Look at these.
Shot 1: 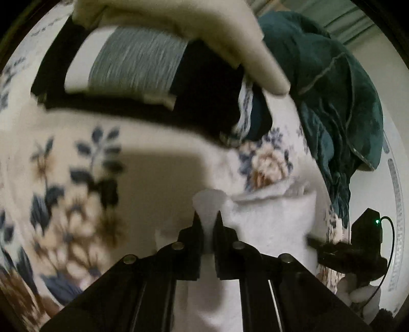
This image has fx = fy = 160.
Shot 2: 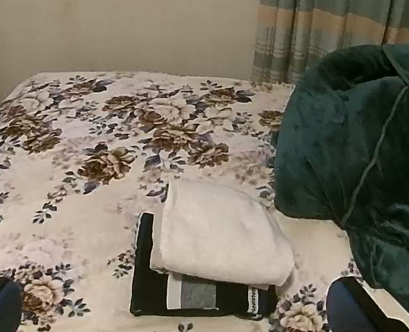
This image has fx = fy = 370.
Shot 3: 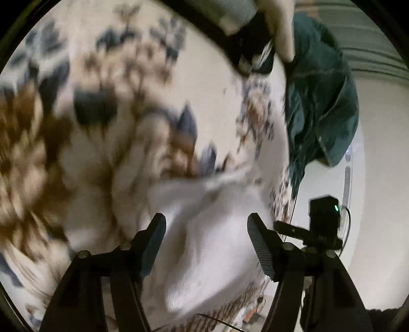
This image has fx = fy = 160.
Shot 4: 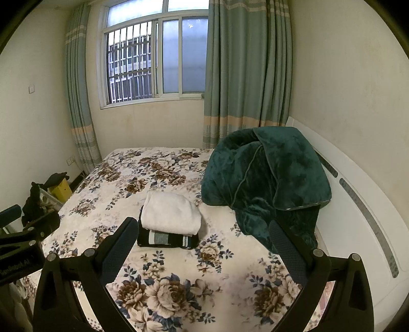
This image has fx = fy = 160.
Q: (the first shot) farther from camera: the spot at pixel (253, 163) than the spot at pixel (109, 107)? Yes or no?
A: Yes
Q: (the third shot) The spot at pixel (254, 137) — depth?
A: 31.7 centimeters
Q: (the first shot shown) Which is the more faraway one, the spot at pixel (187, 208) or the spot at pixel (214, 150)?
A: The spot at pixel (214, 150)
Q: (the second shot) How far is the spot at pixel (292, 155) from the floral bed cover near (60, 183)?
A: 64.5 centimeters
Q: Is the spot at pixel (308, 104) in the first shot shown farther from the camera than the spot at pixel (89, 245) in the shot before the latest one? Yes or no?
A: Yes
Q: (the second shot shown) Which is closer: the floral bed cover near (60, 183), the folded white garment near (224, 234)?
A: The folded white garment
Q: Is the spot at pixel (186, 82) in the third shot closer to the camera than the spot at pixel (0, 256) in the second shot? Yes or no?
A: Yes
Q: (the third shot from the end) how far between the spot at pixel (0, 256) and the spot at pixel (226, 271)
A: 54.3 centimeters
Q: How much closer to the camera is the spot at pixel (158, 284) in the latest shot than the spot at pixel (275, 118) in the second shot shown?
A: 70.1 centimeters
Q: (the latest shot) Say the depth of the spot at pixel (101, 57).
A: 127.7 centimeters
